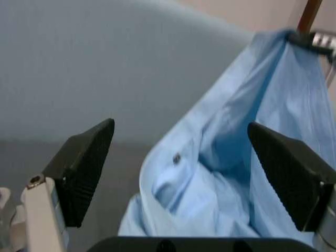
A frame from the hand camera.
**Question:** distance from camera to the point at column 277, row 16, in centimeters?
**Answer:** 68.2cm

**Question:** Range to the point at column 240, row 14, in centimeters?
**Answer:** 63.4cm

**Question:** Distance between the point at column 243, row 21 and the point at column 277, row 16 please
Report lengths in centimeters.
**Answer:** 16.2cm

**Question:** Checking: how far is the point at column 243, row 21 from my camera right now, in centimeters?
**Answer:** 64.7cm

